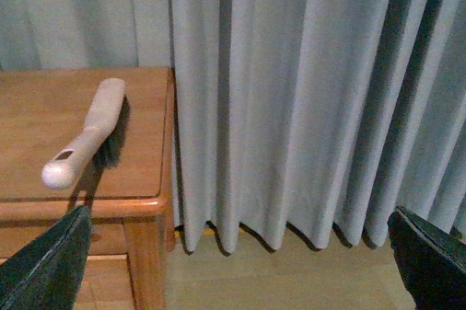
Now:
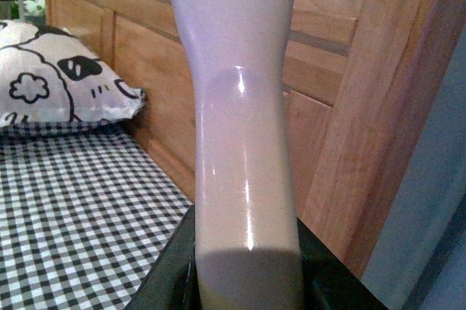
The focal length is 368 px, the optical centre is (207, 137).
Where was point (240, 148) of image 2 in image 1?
moved
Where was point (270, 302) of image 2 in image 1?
moved
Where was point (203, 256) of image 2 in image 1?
moved
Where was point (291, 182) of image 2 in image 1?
moved
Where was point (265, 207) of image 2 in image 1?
moved
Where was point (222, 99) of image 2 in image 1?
moved
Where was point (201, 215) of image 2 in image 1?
moved
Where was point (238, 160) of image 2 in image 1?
moved
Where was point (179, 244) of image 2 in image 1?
on the gripper
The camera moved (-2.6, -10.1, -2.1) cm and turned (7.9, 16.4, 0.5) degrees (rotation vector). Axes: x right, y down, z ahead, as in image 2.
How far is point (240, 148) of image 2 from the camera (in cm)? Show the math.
Same point in image 1: it moved, so can't triangulate
Estimated depth ≈ 8.2 cm
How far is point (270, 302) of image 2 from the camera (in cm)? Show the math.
Same point in image 1: it moved, so can't triangulate
Estimated depth ≈ 7.0 cm
